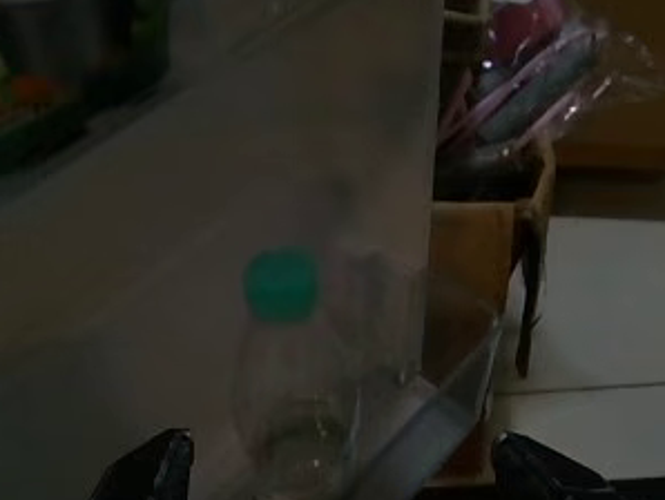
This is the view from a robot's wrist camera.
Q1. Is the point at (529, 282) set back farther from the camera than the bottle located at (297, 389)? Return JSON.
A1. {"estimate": true}

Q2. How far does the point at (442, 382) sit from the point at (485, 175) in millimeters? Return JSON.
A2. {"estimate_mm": 313}

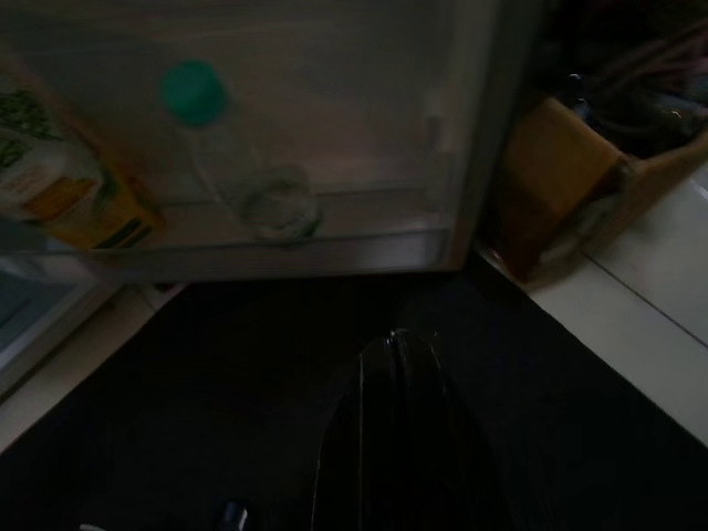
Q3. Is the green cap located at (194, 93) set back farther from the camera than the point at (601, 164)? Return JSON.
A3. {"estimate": false}

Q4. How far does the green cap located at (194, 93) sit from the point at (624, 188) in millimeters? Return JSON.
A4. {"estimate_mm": 383}

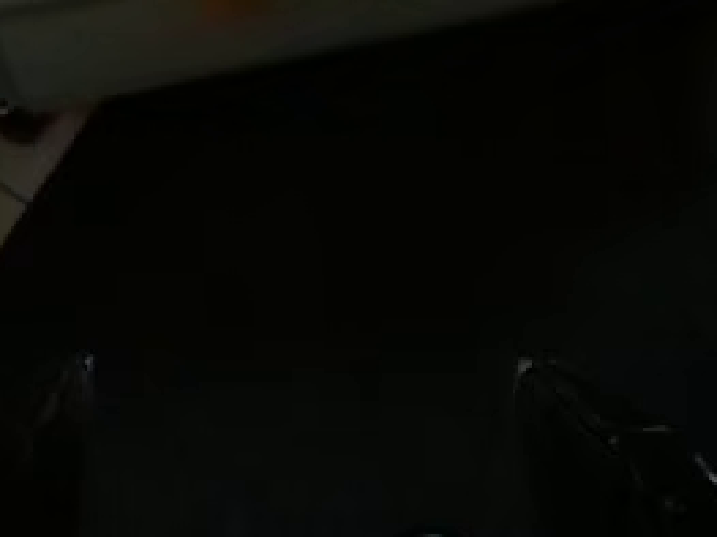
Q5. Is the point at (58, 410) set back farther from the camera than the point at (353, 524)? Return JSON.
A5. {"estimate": false}

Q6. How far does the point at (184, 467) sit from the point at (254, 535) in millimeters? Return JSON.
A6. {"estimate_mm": 58}

